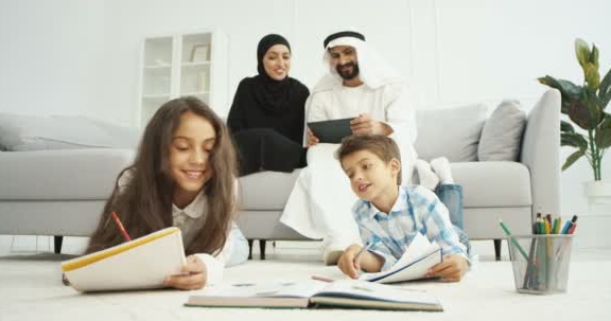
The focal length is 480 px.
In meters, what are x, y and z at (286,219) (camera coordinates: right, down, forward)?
(-0.08, 0.27, 2.16)

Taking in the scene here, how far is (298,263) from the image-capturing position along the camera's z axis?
203 centimetres

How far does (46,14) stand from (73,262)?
413 cm

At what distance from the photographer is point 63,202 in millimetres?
2153

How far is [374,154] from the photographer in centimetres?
142

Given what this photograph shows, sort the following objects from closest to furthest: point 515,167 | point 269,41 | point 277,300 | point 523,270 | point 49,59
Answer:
1. point 277,300
2. point 523,270
3. point 515,167
4. point 269,41
5. point 49,59

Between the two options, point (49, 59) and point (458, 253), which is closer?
point (458, 253)

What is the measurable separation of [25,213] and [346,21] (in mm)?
3420

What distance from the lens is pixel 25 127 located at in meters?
2.28

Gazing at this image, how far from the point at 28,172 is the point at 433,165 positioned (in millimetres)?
1835

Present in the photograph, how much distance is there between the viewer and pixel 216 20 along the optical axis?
5.12 metres

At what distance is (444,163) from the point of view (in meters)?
2.11

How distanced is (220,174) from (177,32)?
13.2 feet

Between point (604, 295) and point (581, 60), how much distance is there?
2823mm

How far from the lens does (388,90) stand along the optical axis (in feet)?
8.13

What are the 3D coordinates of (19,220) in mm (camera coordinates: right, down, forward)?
(-1302, 275, 2156)

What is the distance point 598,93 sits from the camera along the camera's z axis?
10.9 feet

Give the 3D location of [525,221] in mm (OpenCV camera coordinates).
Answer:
(992, 278, 2165)

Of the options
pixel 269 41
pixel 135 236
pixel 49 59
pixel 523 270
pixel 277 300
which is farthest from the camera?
pixel 49 59

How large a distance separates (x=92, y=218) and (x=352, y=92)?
1.42 meters

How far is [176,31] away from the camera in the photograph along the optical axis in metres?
4.90

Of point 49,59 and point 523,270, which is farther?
point 49,59

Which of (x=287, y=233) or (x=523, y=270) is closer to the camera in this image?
(x=523, y=270)
